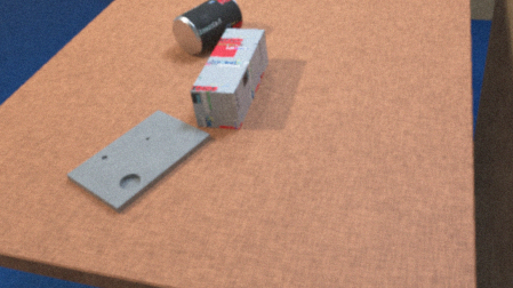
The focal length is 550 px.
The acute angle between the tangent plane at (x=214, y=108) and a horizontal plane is 90 deg.
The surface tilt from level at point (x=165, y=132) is 0 deg.
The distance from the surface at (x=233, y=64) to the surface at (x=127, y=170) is 21.5 centimeters.
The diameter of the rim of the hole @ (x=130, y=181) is 2.8 centimeters.
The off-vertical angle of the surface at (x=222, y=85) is 90 deg.
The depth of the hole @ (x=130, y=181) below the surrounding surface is 0.8 centimeters.
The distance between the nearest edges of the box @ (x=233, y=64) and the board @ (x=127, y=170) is 1.0 centimeters.
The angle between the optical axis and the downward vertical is 50 deg.
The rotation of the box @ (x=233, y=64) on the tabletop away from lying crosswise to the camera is 76 deg.
